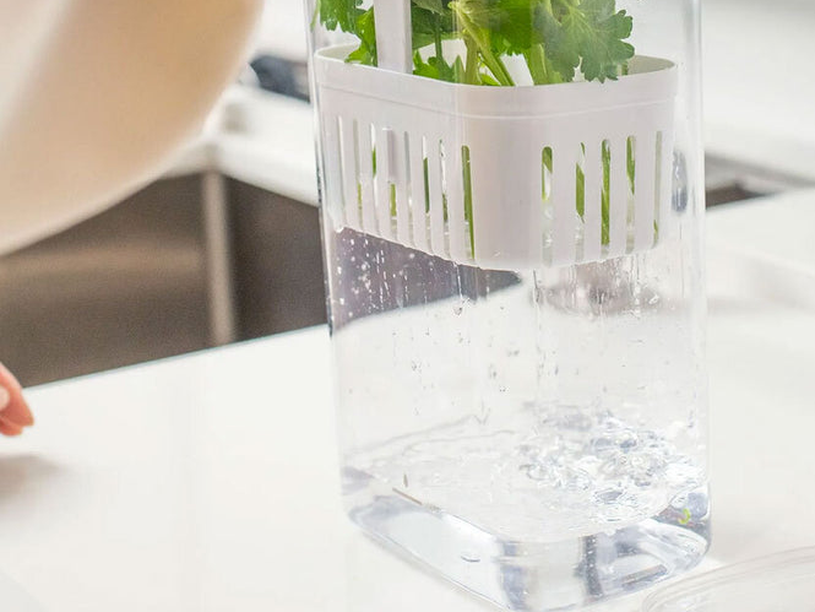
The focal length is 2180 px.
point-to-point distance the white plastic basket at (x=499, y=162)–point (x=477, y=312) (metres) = 0.054
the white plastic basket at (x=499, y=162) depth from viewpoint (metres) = 0.652
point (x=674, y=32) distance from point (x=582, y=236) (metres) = 0.074
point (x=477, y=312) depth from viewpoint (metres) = 0.676
